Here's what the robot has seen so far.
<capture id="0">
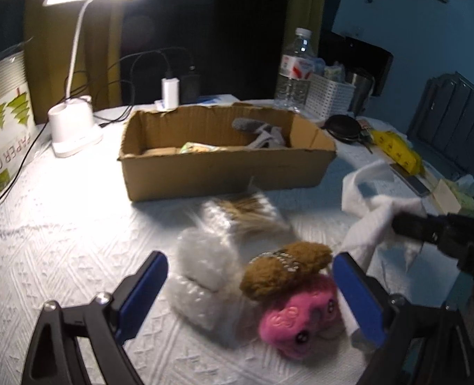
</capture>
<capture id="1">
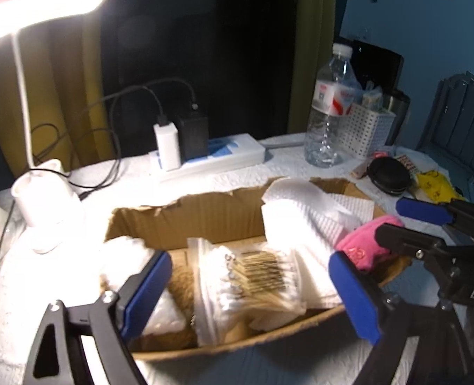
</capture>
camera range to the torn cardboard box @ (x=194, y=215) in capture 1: 20.0 cm
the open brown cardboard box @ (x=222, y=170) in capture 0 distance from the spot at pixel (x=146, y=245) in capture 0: 11.0 cm
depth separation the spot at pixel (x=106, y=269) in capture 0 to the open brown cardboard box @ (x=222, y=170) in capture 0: 6.1 cm
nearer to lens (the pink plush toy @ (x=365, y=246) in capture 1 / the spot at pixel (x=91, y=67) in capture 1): the pink plush toy @ (x=365, y=246) in capture 1
